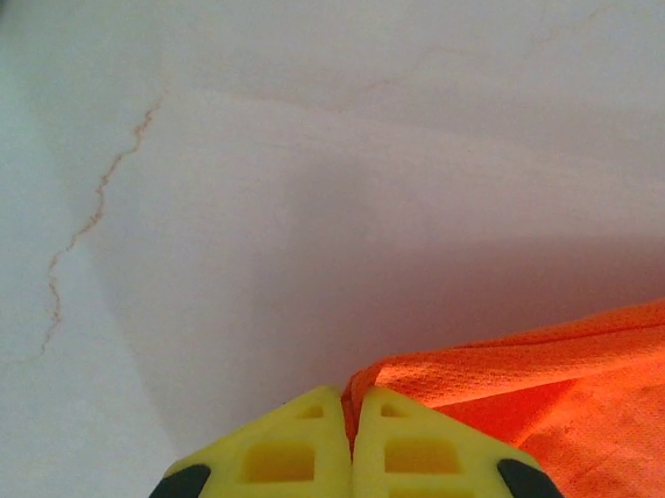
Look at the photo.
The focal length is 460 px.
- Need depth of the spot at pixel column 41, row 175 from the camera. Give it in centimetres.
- The camera sees the spot at pixel column 41, row 175 at a depth of 15.6 cm.
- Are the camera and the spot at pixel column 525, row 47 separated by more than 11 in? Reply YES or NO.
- NO
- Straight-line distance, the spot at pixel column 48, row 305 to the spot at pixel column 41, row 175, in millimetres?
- Taking depth into account, the spot at pixel column 48, row 305 and the spot at pixel column 41, row 175 are 45 mm apart.
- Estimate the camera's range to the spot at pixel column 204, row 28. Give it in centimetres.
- The spot at pixel column 204, row 28 has a depth from the camera of 15.1 cm.
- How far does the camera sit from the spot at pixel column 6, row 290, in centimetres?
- The camera is separated from the spot at pixel column 6, row 290 by 16.1 cm.
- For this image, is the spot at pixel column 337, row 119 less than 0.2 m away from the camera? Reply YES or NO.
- YES
